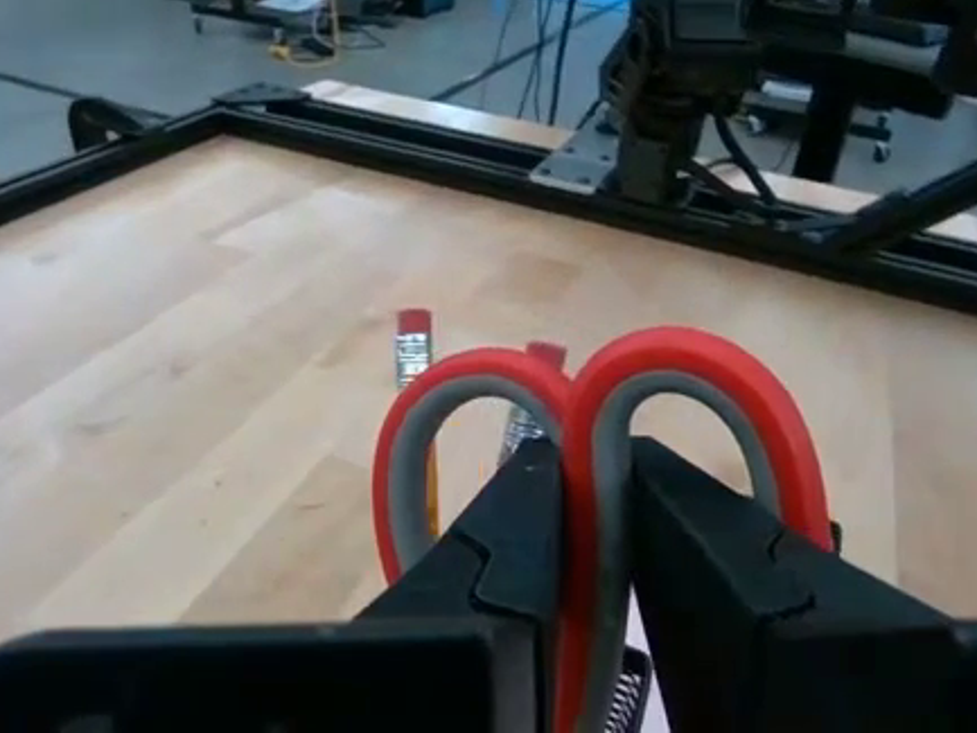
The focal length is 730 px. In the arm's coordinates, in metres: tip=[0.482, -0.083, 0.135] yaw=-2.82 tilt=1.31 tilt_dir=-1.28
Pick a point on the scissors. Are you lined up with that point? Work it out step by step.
Scissors: pixel (608, 409)
Spot straight below the gripper: (588, 462)
Offset right in the image ~ 0.001 m
Offset up in the image ~ -0.004 m
Image right, in the arm's axes = (cos(yaw), sin(yaw)) = (cos(-2.82), sin(-2.82)) = (-0.949, -0.316)
Image up, in the arm's axes = (-sin(yaw), cos(yaw)) = (0.316, -0.949)
Move = offset right * image right + offset up * image up = 0.001 * (-0.949, -0.316) + (-0.004) * (0.316, -0.949) = (-0.002, 0.003) m
New position = tip + move = (0.482, -0.083) + (-0.002, 0.003) = (0.480, -0.080) m
Length of the move = sqrt((-0.002)**2 + 0.003**2) = 0.004 m
Lined up (within 0.02 m)? 0.004 < 0.02, so yes
